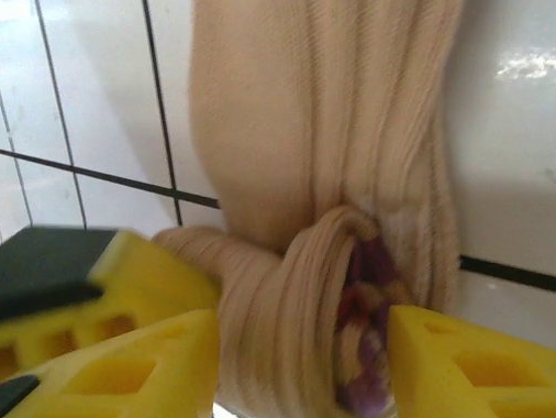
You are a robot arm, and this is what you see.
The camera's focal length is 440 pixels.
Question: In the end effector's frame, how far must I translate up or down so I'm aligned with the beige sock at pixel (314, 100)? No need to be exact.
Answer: up by 4 centimetres

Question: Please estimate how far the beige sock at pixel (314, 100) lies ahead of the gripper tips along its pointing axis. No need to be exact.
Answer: 3 centimetres

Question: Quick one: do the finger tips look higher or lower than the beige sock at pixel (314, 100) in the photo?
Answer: lower

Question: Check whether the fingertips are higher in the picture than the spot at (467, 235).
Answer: no

